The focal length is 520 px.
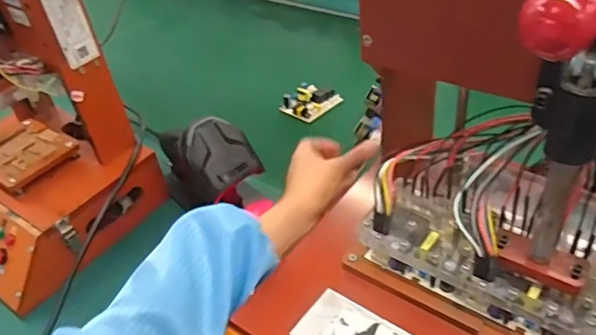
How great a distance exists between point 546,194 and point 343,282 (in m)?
0.172

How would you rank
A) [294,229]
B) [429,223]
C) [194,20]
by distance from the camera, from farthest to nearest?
1. [194,20]
2. [294,229]
3. [429,223]

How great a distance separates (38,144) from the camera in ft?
2.059

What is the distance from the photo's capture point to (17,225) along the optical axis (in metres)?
0.547

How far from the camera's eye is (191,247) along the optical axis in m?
0.428

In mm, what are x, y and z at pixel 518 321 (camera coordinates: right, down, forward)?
(154, 108, 364)

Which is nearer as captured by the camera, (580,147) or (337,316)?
(580,147)

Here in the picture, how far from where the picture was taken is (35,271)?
53.2 cm

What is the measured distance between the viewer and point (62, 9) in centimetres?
49.9

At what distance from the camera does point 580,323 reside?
0.326 m

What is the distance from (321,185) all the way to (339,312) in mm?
137

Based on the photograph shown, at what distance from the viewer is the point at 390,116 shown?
416mm

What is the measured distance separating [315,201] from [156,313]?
17.4cm

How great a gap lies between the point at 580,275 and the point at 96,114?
485 millimetres

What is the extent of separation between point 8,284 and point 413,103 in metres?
0.447

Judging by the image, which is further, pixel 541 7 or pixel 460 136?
pixel 460 136

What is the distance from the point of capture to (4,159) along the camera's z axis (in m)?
0.606

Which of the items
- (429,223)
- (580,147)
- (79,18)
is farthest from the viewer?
(79,18)

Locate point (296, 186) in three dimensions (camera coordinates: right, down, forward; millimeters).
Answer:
(-1, 18, 496)

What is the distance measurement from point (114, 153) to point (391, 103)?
353 millimetres

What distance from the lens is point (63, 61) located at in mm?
524

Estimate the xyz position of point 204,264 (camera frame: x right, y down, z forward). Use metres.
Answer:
(-0.075, 0.078, 0.419)

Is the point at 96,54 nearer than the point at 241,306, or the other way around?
the point at 241,306
